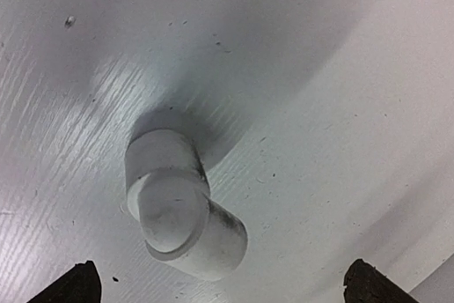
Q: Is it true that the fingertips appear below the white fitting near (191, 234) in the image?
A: yes
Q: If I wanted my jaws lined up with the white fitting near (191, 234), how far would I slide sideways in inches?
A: left 0.5
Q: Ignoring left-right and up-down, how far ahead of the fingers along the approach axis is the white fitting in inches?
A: 0.6
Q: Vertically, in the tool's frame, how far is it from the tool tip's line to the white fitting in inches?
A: up 0.3
